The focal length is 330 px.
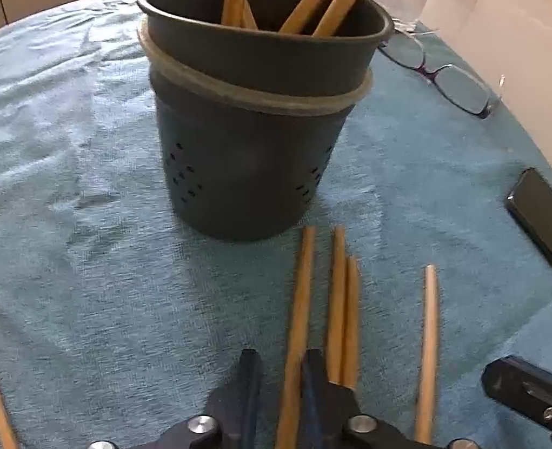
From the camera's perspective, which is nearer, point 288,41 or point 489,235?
point 288,41

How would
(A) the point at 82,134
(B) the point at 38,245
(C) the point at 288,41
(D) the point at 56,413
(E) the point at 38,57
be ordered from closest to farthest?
1. (C) the point at 288,41
2. (D) the point at 56,413
3. (B) the point at 38,245
4. (A) the point at 82,134
5. (E) the point at 38,57

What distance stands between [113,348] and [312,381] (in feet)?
0.264

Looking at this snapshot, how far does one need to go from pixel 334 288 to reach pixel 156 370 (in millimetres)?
83

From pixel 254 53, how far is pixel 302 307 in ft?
0.327

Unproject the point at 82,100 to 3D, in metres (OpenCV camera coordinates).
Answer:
(-0.132, -0.091, 0.191)

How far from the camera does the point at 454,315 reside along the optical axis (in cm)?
14.7

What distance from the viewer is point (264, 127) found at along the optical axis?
9.3 centimetres

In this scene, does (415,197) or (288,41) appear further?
(415,197)

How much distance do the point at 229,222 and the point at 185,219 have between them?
0.025m

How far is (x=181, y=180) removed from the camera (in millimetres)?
126

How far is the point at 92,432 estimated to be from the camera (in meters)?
0.096

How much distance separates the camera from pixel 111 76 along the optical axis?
0.683ft

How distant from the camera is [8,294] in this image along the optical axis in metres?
0.117

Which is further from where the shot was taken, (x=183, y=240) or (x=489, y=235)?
(x=489, y=235)

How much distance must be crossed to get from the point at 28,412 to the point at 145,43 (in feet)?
0.472

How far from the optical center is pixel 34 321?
0.375 ft

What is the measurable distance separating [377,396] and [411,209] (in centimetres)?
10.6

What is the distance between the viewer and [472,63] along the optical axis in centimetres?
44.7

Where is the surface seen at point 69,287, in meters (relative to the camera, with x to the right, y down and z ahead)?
(-0.092, 0.025, 0.125)

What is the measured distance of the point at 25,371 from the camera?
10.1cm

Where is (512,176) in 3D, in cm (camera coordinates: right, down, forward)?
(19.3, -4.7, 22.2)

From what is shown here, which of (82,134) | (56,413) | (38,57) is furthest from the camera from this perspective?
(38,57)
